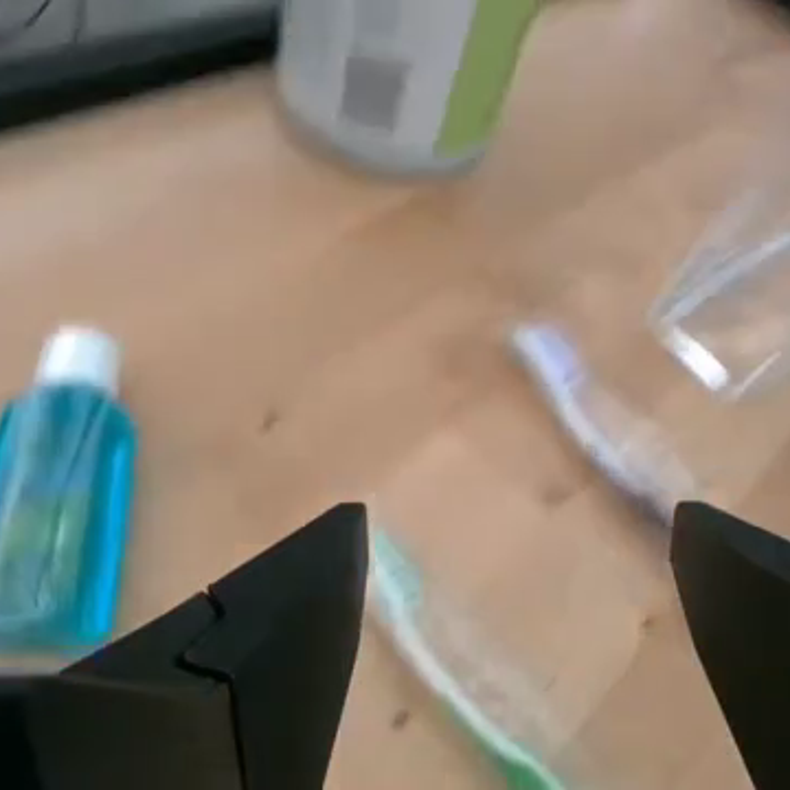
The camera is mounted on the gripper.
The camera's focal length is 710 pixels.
If the gripper moves 20 cm in the direction it points, is it still short of the white cap at pixel (82, 350), or not?
Options: No | Yes
Answer:
No
Side of the white cap at pixel (82, 350) with respect to the end effector: left or right?
Options: left | right
Answer:
left
